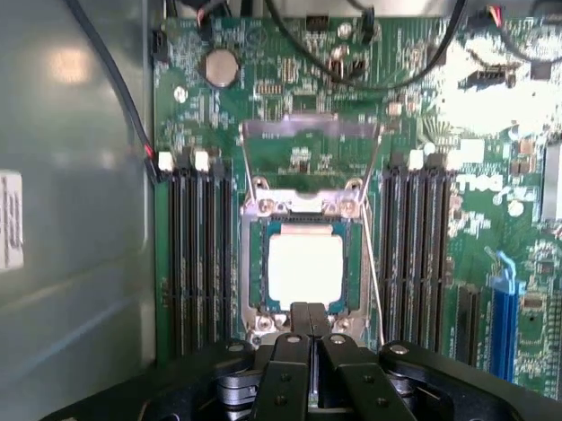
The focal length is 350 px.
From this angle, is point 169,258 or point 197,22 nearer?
point 197,22

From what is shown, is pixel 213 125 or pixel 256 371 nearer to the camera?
pixel 256 371

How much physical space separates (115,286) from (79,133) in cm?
7.7

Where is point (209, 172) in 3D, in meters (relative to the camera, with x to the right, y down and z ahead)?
(-0.040, -0.021, 0.198)

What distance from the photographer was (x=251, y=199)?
20.6 cm

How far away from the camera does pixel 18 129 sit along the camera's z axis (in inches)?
4.42

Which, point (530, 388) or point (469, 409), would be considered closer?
point (469, 409)

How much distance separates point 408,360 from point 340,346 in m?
0.02

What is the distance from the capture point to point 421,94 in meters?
0.20

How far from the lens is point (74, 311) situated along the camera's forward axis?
0.14 metres

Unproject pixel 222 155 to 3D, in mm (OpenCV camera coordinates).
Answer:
(-35, -32, 210)

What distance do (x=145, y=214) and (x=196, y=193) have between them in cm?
3.2

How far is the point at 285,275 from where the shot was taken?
203 mm

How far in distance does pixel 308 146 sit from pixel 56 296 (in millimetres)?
144

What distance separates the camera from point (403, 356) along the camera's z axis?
98mm

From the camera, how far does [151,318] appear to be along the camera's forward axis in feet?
0.71

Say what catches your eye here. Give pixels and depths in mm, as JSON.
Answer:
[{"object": "socket", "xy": [256, 296], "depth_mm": 212}]

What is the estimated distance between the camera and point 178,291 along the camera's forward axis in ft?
0.70
